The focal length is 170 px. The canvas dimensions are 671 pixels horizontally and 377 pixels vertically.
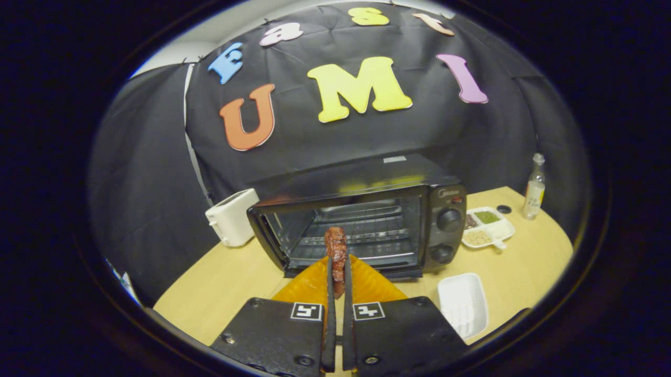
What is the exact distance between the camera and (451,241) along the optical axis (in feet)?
0.655

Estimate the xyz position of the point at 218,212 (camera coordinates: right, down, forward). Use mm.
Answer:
(-370, 74, 413)

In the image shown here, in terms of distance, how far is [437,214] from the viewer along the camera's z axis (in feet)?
0.615

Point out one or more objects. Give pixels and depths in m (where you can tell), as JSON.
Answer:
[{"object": "small bottle", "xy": [534, 188]}, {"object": "white divided dish", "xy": [488, 226]}, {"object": "white rectangular tray", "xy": [464, 303]}, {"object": "white toaster", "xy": [231, 216], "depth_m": 0.445}, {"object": "orange plate", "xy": [309, 285], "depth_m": 0.091}, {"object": "black toaster oven", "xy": [367, 220], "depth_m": 0.409}]

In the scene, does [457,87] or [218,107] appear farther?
[218,107]

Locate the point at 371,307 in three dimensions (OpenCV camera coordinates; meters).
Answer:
(0.015, 0.065, 0.061)

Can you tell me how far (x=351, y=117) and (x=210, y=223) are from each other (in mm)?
638

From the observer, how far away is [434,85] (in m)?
0.426

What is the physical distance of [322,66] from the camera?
478mm

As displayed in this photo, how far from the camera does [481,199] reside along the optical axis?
1.297 ft

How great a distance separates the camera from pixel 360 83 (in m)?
0.487

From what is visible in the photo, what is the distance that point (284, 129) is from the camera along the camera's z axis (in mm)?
577

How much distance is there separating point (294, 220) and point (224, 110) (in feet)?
2.373

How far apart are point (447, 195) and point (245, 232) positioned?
0.567 meters

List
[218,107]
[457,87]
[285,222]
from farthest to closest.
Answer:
[218,107] → [457,87] → [285,222]

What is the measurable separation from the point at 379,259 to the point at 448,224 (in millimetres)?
148

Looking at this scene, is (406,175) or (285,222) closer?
(406,175)

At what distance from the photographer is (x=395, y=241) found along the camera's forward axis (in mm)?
304
